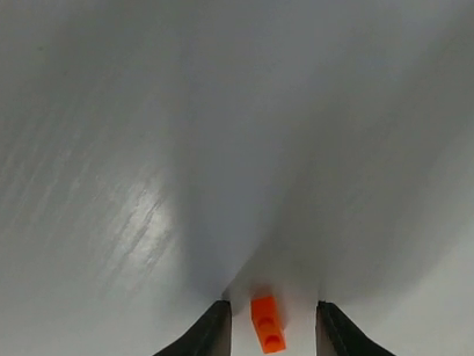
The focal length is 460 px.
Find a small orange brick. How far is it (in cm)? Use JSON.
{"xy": [268, 324], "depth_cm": 14.4}
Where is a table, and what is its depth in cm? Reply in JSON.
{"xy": [75, 137], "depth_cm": 11.8}
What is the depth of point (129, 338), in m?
0.153
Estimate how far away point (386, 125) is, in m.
0.123
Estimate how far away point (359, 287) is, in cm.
15.0
